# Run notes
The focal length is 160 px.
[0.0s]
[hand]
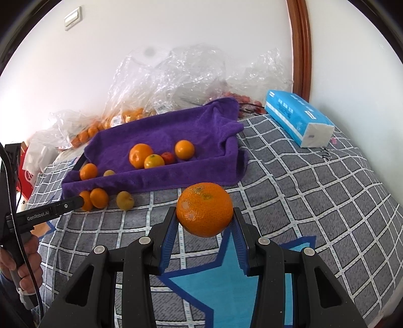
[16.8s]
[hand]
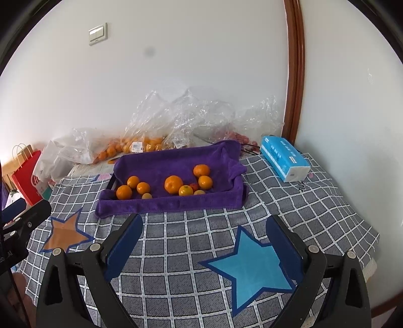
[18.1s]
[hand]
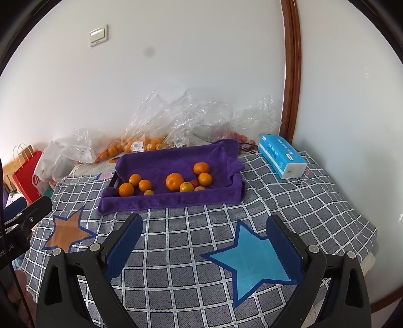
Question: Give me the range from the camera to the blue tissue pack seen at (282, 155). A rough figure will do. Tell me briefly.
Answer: About 38 cm from the camera.

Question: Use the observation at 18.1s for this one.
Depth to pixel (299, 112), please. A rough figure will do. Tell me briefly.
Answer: 55 cm, roughly.

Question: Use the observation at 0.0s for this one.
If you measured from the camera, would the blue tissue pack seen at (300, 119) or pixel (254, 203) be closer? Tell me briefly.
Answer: Pixel (254, 203) is closer to the camera.

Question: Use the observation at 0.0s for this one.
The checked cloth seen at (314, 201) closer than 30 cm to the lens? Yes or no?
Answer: Yes.

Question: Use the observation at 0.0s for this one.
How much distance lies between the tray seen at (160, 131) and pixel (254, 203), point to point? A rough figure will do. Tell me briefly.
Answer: Around 27 cm.

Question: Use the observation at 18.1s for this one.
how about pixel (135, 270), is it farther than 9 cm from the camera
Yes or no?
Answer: Yes.

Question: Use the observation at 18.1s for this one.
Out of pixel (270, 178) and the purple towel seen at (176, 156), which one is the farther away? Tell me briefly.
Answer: The purple towel seen at (176, 156) is further.

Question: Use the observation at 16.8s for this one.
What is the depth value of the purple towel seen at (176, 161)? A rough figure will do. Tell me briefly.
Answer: I'd say 46 cm.

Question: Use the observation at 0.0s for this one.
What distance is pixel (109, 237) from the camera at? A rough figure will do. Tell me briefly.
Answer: 17 cm, roughly.

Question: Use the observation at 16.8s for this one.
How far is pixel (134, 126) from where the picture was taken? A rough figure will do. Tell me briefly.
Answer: Estimated at 50 cm.

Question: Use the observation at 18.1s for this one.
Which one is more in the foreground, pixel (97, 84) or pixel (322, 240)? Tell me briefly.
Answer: Pixel (322, 240).

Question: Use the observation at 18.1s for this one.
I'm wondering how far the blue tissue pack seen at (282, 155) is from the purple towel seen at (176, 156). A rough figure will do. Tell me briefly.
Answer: approx 31 cm

